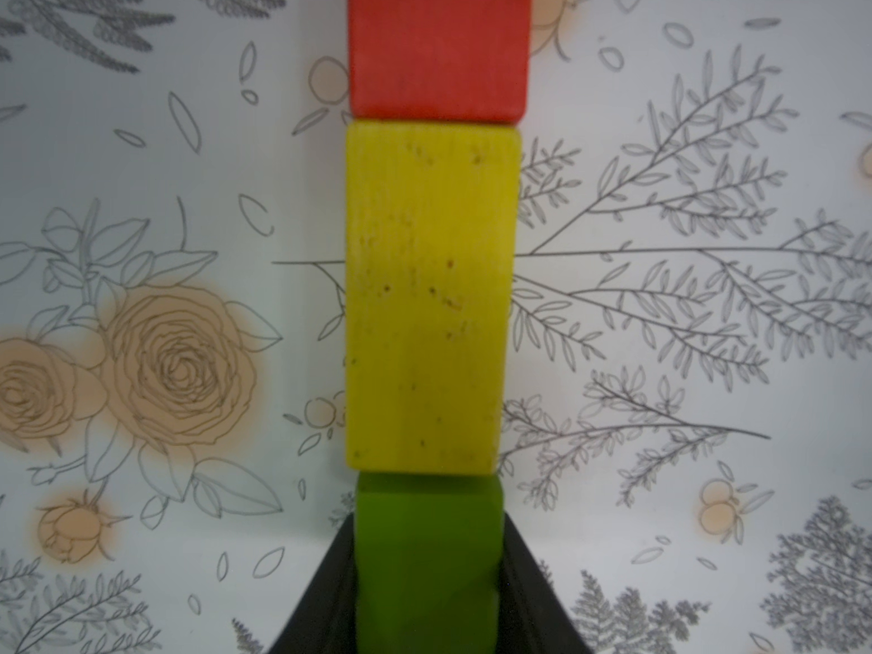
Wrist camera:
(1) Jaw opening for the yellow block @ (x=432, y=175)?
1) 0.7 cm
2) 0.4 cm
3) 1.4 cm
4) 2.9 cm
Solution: 4)
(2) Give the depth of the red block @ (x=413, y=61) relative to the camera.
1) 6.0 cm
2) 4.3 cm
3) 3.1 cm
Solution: 1)
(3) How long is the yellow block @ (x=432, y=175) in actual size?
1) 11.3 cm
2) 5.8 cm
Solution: 2)
